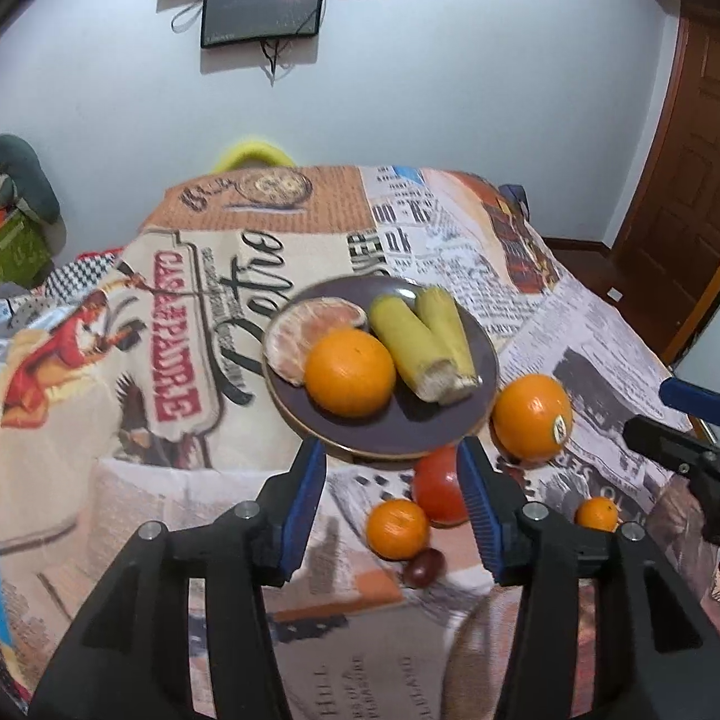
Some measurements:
Tell me the distance from the camera to the dark plate. In millimeters, please. approximately 238 mm
Determine whether the orange seen at (350, 369) is wider than 90 mm. (Y/N) N
Pick the farther one: the smaller red tomato or the orange seen at (350, 369). the orange
